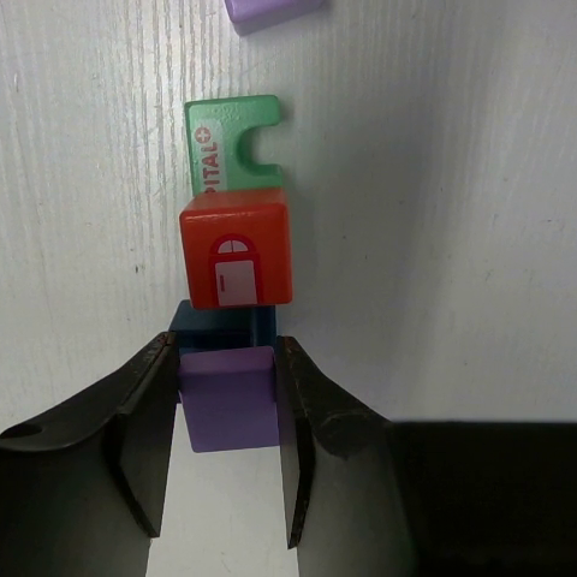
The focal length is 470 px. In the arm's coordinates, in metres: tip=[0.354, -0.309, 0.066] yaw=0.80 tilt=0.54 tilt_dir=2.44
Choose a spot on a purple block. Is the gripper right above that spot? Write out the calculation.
Purple block: at (225, 385)
Going straight down, the gripper lands at: (227, 346)
Error right in the image ≈ 0.000 m
Error up in the image ≈ -0.008 m
Image right, in the arm's axes = (cos(yaw), sin(yaw)) = (cos(0.80), sin(0.80)) = (0.697, 0.717)
Image up, in the arm's axes = (-sin(yaw), cos(yaw)) = (-0.717, 0.697)
Move = error right × image right + error up × image up = 0.000 × (0.697, 0.717) + (-0.008) × (-0.717, 0.697) = (0.006, -0.006) m
Target = tip + move = (0.354, -0.309) + (0.006, -0.006) = (0.360, -0.315) m
Distance to move = √(0.006² + (-0.006)²) = 0.008 m
Lined up (within 0.02 m)? 0.008 < 0.02, so yes
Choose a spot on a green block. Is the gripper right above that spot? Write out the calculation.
Green block: at (220, 125)
Going straight down, the gripper lands at: (227, 346)
Error right in the image ≈ -0.003 m
Error up in the image ≈ 0.065 m
Image right, in the arm's axes = (cos(yaw), sin(yaw)) = (cos(0.80), sin(0.80)) = (0.697, 0.717)
Image up, in the arm's axes = (-sin(yaw), cos(yaw)) = (-0.717, 0.697)
Move = error right × image right + error up × image up = -0.003 × (0.697, 0.717) + 0.065 × (-0.717, 0.697) = (-0.049, 0.043) m
Target = tip + move = (0.354, -0.309) + (-0.049, 0.043) = (0.305, -0.266) m
Distance to move = √((-0.049)² + 0.043²) = 0.065 m
Lined up (within 0.02 m)? 0.065 ≥ 0.02, so no
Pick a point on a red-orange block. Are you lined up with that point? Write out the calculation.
Red-orange block: at (236, 241)
Going straight down, the gripper lands at: (227, 346)
Error right in the image ≈ 0.003 m
Error up in the image ≈ 0.035 m
Image right, in the arm's axes = (cos(yaw), sin(yaw)) = (cos(0.80), sin(0.80)) = (0.697, 0.717)
Image up, in the arm's axes = (-sin(yaw), cos(yaw)) = (-0.717, 0.697)
Move = error right × image right + error up × image up = 0.003 × (0.697, 0.717) + 0.035 × (-0.717, 0.697) = (-0.023, 0.027) m
Target = tip + move = (0.354, -0.309) + (-0.023, 0.027) = (0.331, -0.282) m
Distance to move = √((-0.023)² + 0.027²) = 0.035 m
Lined up (within 0.02 m)? 0.035 ≥ 0.02, so no
